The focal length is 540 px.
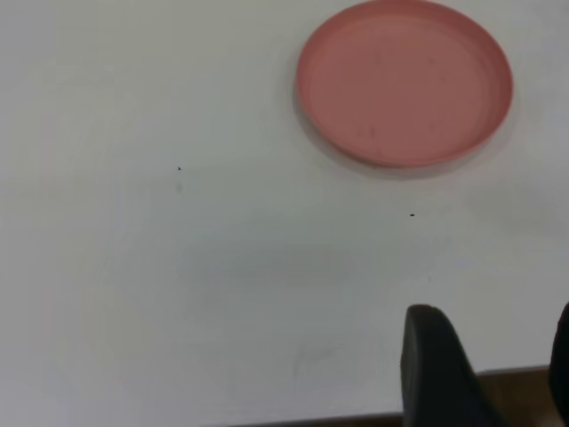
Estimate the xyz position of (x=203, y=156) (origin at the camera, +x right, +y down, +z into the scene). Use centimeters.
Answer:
(-8.0, -5.9, 50.0)

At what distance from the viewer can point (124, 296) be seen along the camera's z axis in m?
0.442

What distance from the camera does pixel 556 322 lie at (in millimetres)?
428

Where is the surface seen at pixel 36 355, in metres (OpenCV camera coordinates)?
(-0.195, 0.104, 0.423)

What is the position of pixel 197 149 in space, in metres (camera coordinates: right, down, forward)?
(-0.086, -0.066, 0.503)

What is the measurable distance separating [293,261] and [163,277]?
0.356 ft

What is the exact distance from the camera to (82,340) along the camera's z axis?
428 mm

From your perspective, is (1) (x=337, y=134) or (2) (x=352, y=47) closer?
(1) (x=337, y=134)

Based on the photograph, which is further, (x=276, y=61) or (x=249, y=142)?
(x=276, y=61)

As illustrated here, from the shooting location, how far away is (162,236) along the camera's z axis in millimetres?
465

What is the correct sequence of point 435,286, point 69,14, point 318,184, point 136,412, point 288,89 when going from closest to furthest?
point 136,412
point 435,286
point 318,184
point 288,89
point 69,14

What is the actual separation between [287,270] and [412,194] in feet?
0.427

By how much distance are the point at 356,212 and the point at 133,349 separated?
8.39 inches

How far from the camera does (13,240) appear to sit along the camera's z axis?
0.466 meters

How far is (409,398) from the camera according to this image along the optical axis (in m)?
0.087

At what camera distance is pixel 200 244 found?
0.462m

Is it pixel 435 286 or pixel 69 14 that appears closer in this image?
pixel 435 286

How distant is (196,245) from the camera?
0.461 m

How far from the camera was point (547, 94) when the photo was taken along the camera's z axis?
52.1 cm

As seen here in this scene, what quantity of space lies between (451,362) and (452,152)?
423mm

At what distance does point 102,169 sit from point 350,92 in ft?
0.795

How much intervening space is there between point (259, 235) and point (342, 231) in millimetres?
71

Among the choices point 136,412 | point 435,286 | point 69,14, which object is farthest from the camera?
point 69,14
